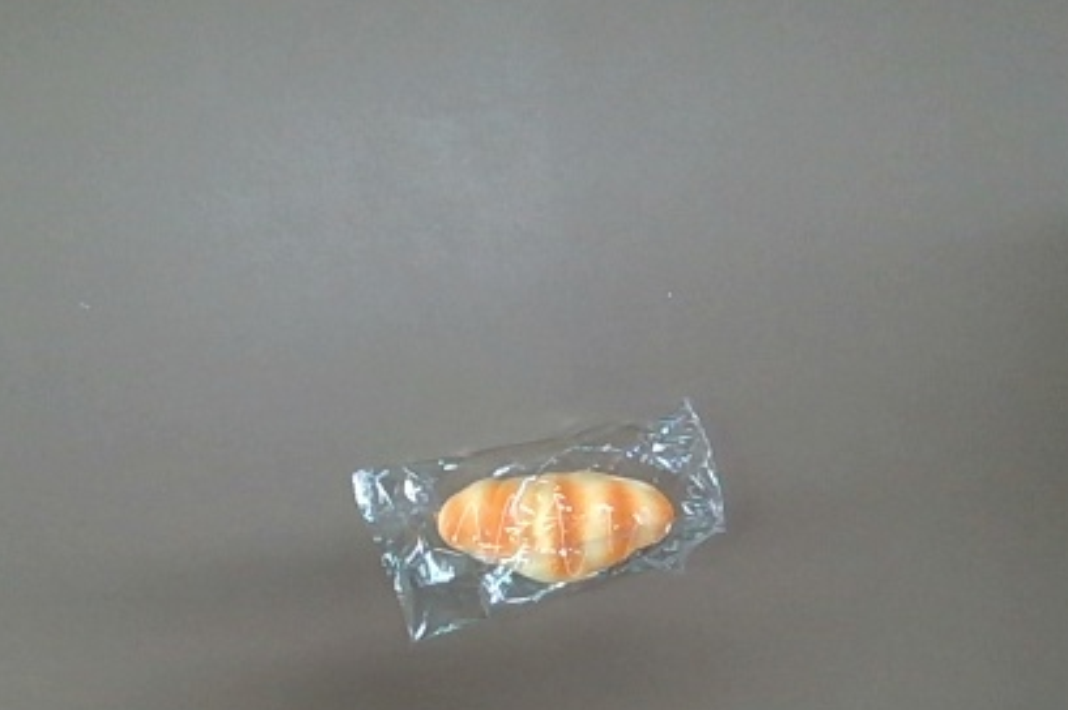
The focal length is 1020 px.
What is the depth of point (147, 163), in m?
0.557
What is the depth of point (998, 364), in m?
0.577
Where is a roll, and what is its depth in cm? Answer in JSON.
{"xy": [554, 520], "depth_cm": 55.8}
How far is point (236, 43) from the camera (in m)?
0.547
